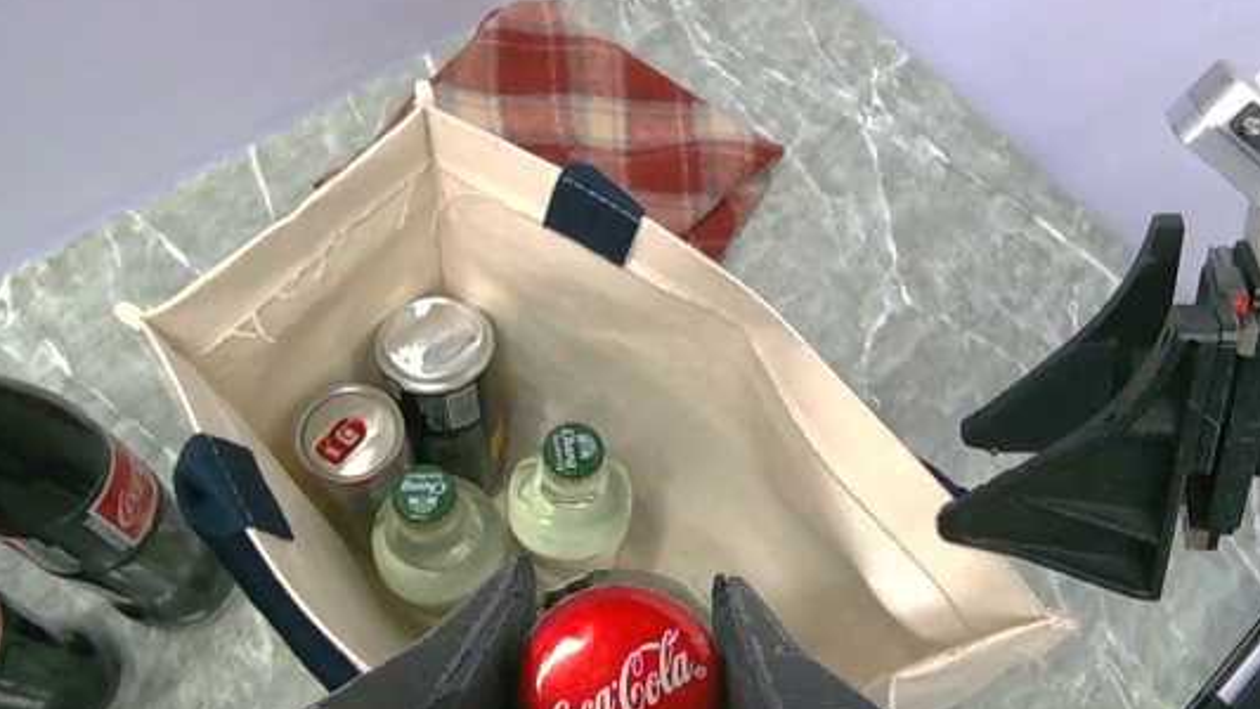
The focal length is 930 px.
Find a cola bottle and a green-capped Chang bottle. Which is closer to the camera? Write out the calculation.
Cola bottle: at (24, 464), depth: about 34.4 cm
Green-capped Chang bottle: at (440, 535), depth: about 41.2 cm
Comparison: 34.4 < 41.2
Closer to the camera: cola bottle
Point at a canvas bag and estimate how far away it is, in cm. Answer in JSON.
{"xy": [771, 480], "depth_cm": 43.3}
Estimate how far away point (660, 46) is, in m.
0.73
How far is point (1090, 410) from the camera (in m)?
0.39
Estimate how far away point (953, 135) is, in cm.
73.9
